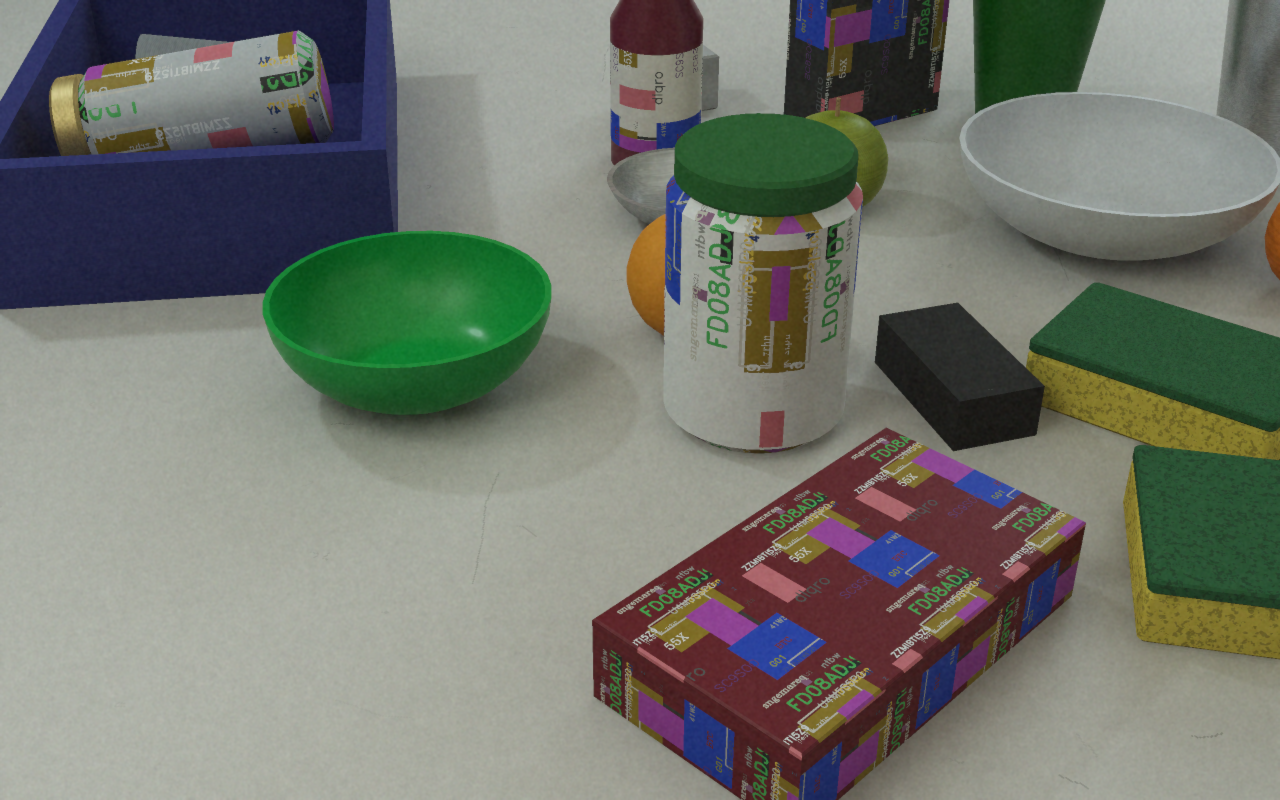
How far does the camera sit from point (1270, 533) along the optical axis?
0.564 metres

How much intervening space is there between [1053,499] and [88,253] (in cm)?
47.4

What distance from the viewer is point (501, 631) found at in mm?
561

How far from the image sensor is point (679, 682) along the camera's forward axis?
1.607 feet

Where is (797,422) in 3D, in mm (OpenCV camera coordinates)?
(67, 10, 647)

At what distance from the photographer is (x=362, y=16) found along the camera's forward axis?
1.001m

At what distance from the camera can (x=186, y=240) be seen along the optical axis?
75.9 cm

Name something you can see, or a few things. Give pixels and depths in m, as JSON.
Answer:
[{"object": "box", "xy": [835, 619], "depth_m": 0.512}, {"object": "sponge", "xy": [1161, 374], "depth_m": 0.653}]

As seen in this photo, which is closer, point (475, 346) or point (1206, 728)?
point (1206, 728)

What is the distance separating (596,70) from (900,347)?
438mm

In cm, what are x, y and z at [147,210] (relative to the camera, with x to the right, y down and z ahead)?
(-24.1, -9.3, 74.7)

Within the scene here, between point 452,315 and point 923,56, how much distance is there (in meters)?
0.392

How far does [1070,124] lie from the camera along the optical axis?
0.893 metres

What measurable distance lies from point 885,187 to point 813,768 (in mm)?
493

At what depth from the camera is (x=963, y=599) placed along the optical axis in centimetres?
52.1

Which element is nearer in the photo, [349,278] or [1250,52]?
[349,278]

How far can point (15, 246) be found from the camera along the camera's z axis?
748mm
